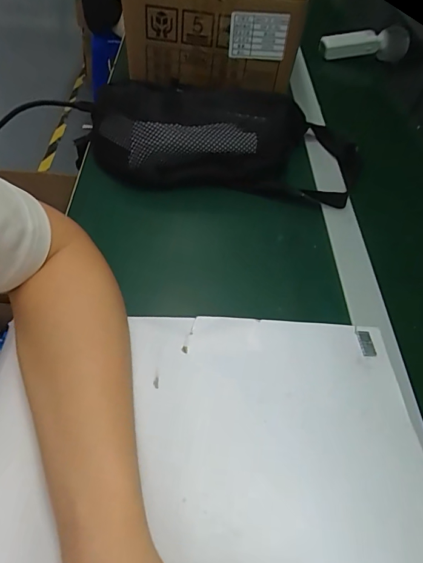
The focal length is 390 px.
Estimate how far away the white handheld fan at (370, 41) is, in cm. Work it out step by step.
Edges: (321, 53), (410, 40)
True size ≈ 15.8 cm
Size in pixels = √((410 - 321)² + (53 - 40)²) = 90 px
Depth = focal length · true size / size in pixels = 390 · 15.8 / 90 = 68.5 cm
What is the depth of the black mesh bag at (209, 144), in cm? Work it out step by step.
Edges: (91, 131), (360, 157)
True size ≈ 33.1 cm
Size in pixels = √((360 - 91)² + (157 - 131)²) = 270 px
Depth = focal length · true size / size in pixels = 390 · 33.1 / 270 = 47.8 cm
